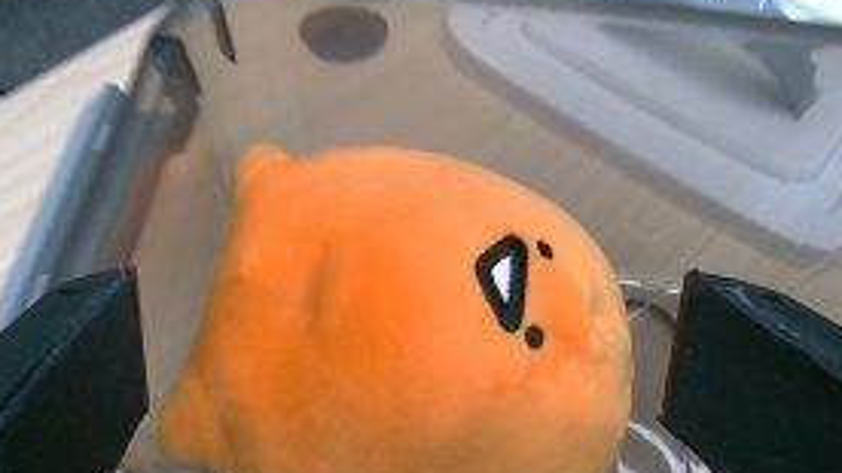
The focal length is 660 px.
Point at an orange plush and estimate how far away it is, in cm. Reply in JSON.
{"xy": [410, 343], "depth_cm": 16.7}
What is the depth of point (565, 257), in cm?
18.3
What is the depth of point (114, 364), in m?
0.088
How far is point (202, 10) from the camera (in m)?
0.203
